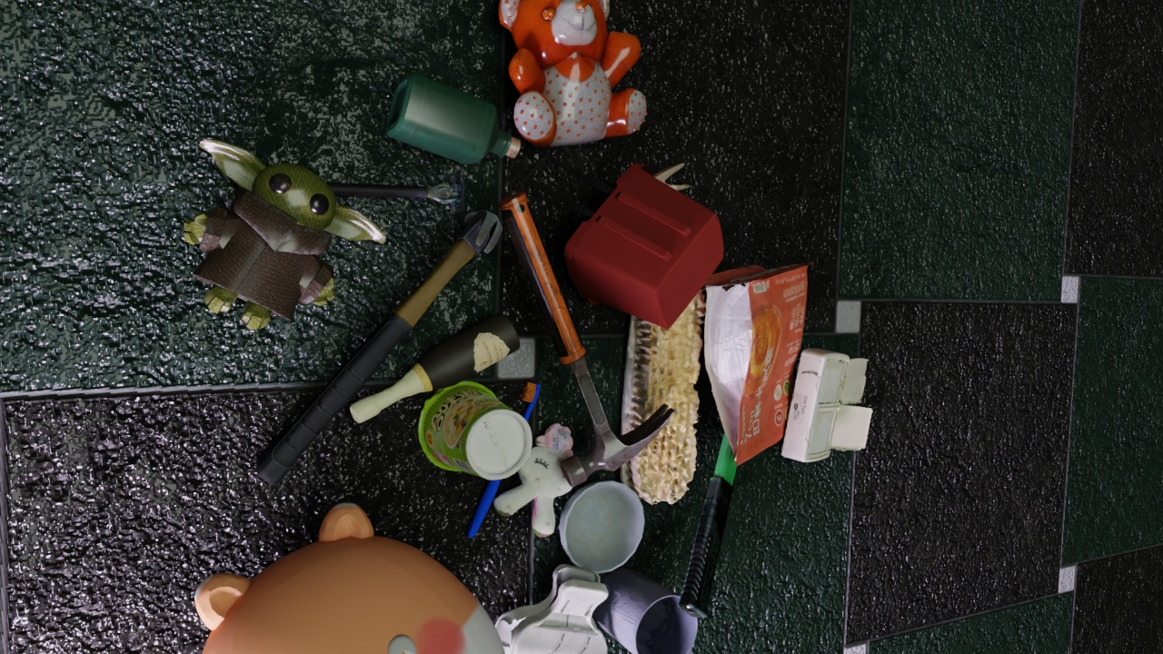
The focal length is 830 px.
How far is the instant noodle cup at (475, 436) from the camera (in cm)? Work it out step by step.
Edge pixels: (417, 430), (531, 430)
Physical size ≈ 11.6 cm
Apparent size = 531 - 417 = 114 px
Distance from the camera = focal length × physical size / apparent size = 830 × 11.6 / 114 = 84.5 cm
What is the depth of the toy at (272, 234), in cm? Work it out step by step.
Edge pixels: (183, 235), (385, 235)
Physical size ≈ 18.4 cm
Apparent size = 385 - 183 = 202 px
Distance from the camera = focal length × physical size / apparent size = 830 × 18.4 / 202 = 75.6 cm
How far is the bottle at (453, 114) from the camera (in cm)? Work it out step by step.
Edge pixels: (391, 102), (520, 149)
Physical size ≈ 13.8 cm
Apparent size = √((520 - 391)² + (149 - 102)²) = 137 px
Distance from the camera = focal length × physical size / apparent size = 830 × 13.8 / 137 = 83.6 cm
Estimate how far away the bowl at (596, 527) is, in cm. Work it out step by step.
Edge pixels: (602, 481), (602, 574)
Physical size ≈ 10.7 cm
Apparent size = 574 - 481 = 93 px
Distance from the camera = focal length × physical size / apparent size = 830 × 10.7 / 93 = 95.5 cm
